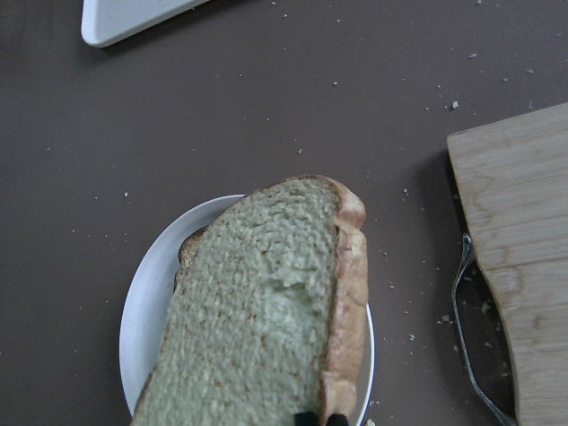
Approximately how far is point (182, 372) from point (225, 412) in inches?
1.08

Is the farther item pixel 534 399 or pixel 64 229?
pixel 64 229

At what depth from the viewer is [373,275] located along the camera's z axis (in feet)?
0.91

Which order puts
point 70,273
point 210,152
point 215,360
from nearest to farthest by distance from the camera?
point 215,360 < point 210,152 < point 70,273

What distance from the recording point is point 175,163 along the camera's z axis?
1.231ft

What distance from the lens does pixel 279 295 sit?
16.4 cm

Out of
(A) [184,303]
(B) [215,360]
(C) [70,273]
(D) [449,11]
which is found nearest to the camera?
(B) [215,360]

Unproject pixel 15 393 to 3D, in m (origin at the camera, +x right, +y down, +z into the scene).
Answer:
(-0.264, 0.177, 0.407)

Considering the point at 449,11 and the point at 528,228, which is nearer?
the point at 528,228

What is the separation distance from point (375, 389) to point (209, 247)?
14.9cm

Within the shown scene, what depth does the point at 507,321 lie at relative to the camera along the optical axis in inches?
8.69

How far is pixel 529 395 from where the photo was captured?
0.21m

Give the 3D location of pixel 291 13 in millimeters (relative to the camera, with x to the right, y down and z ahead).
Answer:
(6, -170, 352)

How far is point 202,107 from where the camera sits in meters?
0.38

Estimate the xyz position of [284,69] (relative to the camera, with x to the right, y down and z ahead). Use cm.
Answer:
(0.0, -11.9, 34.4)

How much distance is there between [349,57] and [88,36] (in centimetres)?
30.6

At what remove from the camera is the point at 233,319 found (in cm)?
16.9

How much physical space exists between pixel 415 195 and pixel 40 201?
392mm

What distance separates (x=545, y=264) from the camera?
0.22 metres

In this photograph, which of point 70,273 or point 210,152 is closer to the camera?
point 210,152

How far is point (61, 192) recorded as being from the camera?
1.437ft

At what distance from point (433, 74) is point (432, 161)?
0.06 meters

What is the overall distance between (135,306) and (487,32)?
1.068 ft
